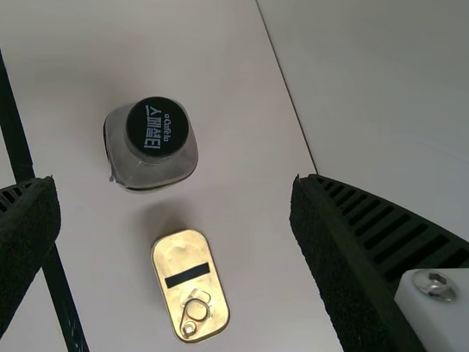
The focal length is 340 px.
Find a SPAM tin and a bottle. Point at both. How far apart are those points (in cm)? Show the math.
SPAM tin: pixel (190, 286), depth ≈ 31.5 cm
Bottle: pixel (158, 134), depth ≈ 20.7 cm
Difference across the image ≈ 13.3 cm
Depth difference = 31.5 - 20.7 = 10.8 cm
Straight-line distance = sqrt(difference across the image^2 + depth difference^2) = sqrt(13.3^2 + 10.8^2) = 17.1 cm
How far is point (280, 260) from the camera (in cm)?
38.5
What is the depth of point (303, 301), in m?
0.384
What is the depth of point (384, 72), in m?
0.286
